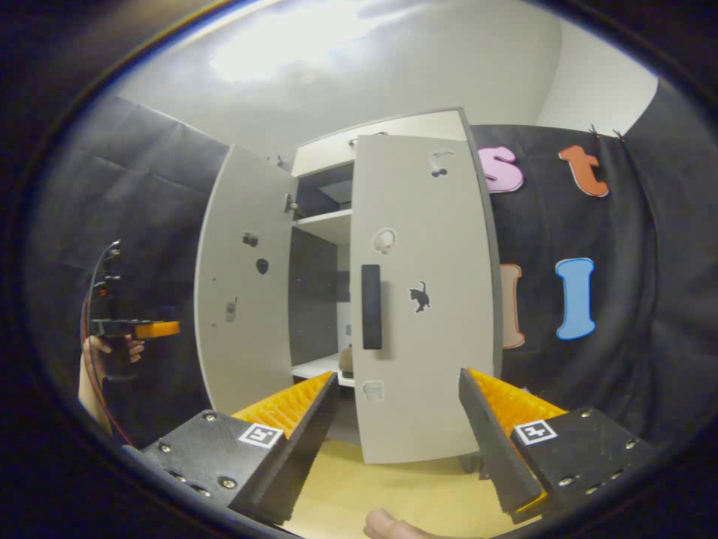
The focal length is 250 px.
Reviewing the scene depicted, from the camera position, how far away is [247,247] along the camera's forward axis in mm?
487

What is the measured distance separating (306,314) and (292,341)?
10.4 centimetres

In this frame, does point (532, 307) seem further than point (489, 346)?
Yes

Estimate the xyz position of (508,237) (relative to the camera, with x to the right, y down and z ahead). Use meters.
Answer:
(0.489, -0.124, 0.673)

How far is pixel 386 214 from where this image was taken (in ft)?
1.304

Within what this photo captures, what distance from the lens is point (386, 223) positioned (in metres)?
0.395

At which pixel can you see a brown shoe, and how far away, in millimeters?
(346, 358), 533 millimeters

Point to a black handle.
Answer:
(371, 307)

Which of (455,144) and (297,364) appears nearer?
(455,144)

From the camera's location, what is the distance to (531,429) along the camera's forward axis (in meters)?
0.052

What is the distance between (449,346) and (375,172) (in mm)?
373

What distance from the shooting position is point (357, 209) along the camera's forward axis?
400 millimetres

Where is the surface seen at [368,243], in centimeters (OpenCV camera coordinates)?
(1.5, -4.8, 39.2)

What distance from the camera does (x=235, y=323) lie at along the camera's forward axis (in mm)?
437

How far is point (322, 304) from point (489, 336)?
52.4 centimetres

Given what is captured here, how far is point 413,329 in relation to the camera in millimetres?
368

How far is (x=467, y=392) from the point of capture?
0.116 metres

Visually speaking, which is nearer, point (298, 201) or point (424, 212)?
point (424, 212)

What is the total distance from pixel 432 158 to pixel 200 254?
0.492 metres
